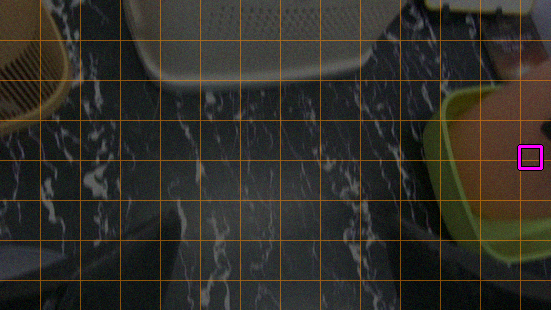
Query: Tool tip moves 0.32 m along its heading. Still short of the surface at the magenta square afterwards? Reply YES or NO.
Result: NO.
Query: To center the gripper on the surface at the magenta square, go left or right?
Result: right
